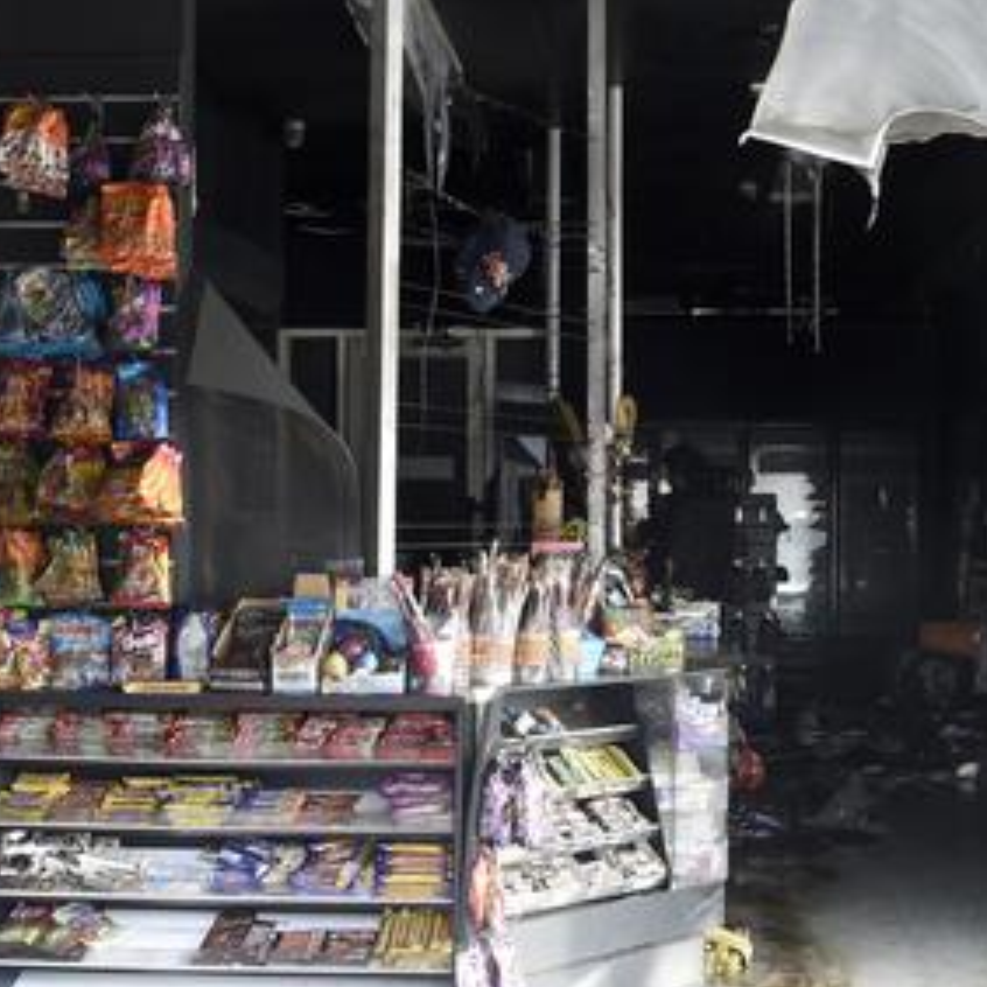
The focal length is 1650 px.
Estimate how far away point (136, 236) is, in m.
4.375
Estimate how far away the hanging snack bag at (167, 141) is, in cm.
444.1
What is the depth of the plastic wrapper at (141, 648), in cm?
427.3
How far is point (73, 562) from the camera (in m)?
4.375
